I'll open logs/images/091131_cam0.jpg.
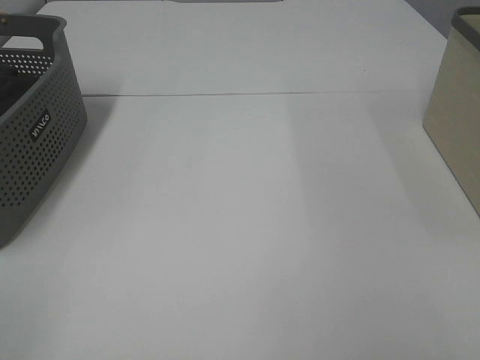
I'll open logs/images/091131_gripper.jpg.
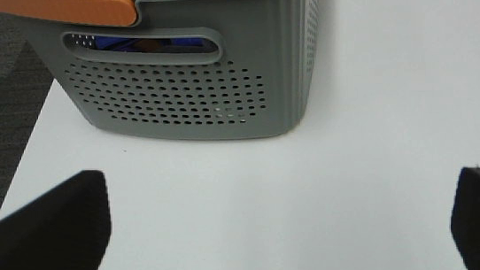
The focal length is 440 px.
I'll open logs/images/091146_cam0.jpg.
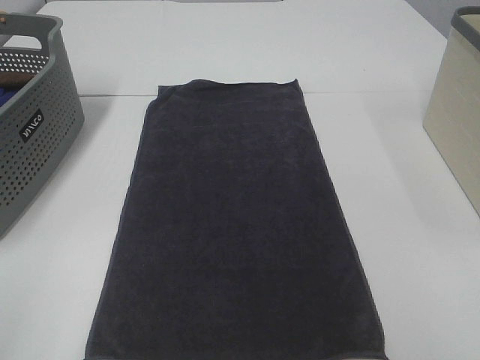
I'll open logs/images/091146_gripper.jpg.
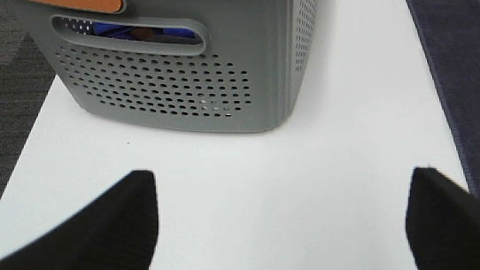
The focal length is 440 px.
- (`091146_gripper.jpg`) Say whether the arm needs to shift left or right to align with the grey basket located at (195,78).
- left
